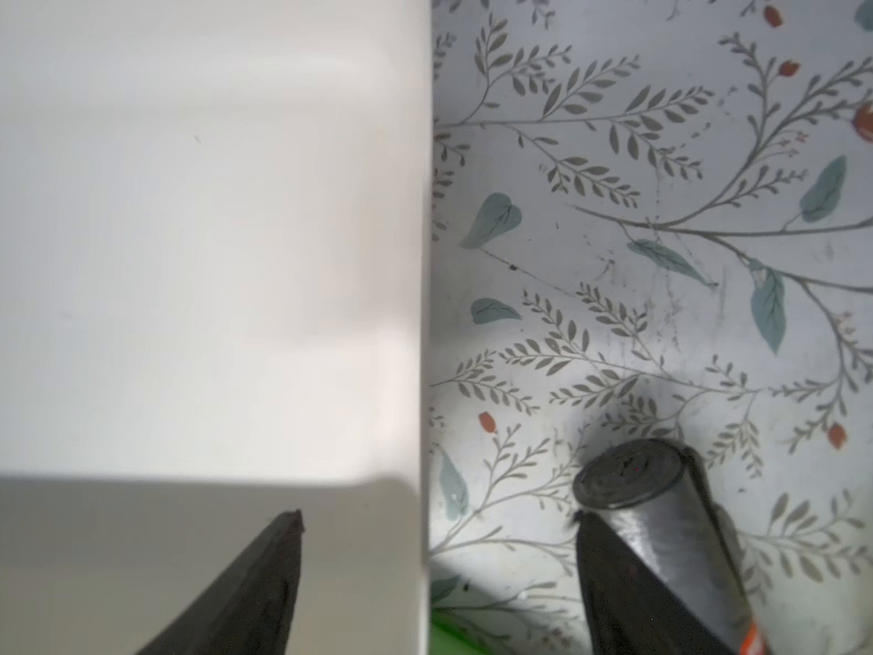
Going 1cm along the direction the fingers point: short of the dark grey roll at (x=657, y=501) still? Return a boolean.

true

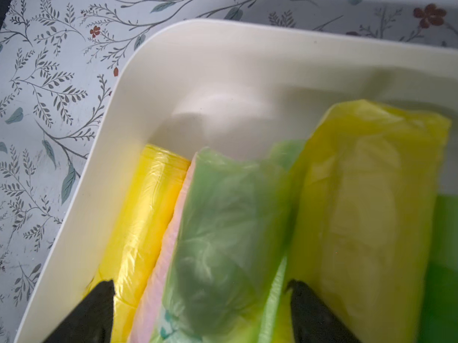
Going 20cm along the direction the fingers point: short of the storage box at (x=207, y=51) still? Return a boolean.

false

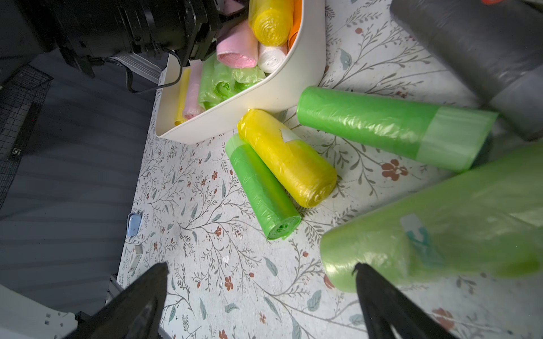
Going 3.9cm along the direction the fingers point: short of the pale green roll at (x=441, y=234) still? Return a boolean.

false

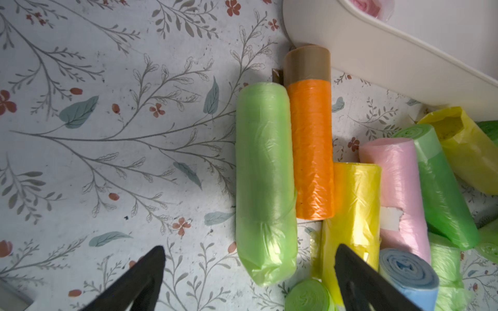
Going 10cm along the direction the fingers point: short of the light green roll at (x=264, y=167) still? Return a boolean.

false

